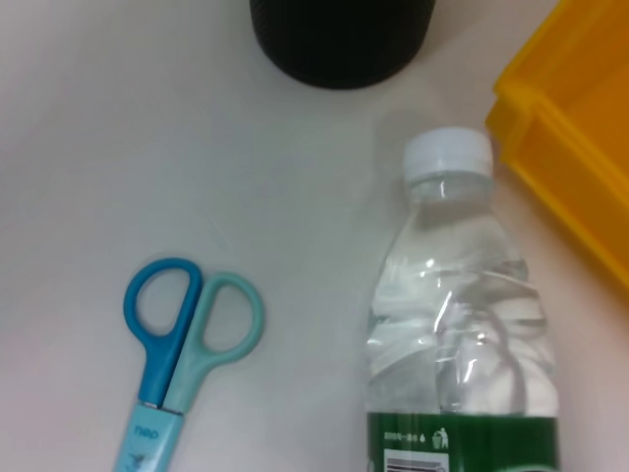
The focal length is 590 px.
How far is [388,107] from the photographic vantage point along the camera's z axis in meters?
0.257

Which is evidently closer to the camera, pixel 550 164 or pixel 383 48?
pixel 550 164

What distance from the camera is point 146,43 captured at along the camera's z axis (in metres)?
0.265

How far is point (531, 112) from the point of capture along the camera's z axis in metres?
0.190

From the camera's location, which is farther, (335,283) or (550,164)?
(335,283)

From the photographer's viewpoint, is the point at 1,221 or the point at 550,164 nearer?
the point at 550,164

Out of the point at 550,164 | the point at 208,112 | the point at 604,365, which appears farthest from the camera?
the point at 208,112

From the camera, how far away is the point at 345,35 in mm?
224

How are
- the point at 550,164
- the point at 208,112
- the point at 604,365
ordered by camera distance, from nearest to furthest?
1. the point at 550,164
2. the point at 604,365
3. the point at 208,112

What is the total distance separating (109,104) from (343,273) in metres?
0.123

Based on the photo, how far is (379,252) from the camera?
239 millimetres

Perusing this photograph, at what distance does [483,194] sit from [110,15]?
0.604 feet

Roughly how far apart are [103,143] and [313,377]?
0.130 meters

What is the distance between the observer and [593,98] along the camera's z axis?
25.5 centimetres

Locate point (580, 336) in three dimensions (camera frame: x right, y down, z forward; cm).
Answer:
(9.9, 3.8, 23.0)

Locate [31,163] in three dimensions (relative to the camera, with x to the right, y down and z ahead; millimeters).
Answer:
(-119, -30, 247)

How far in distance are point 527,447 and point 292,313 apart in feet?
0.328

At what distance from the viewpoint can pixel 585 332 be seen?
230 millimetres

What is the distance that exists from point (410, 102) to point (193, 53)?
0.320 ft

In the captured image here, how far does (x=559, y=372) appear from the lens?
22.6 centimetres

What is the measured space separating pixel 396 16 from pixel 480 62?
6.2 centimetres

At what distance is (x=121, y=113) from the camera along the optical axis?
0.255 m

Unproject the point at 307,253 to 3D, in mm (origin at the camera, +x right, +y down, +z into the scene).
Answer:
(-6, 6, 238)
